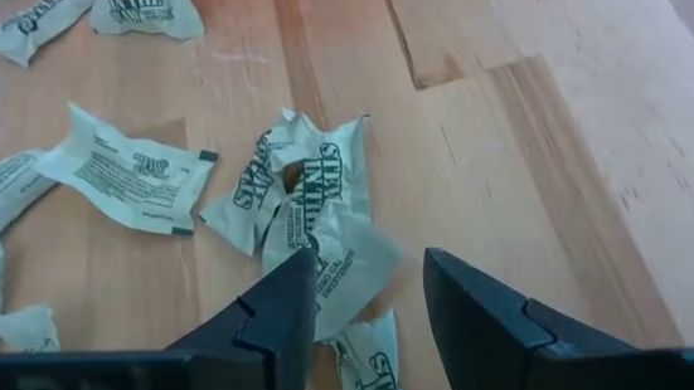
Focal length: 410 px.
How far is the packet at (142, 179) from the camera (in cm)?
15.2
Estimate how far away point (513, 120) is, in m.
0.132
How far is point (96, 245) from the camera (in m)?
0.149
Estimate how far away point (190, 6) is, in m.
0.169
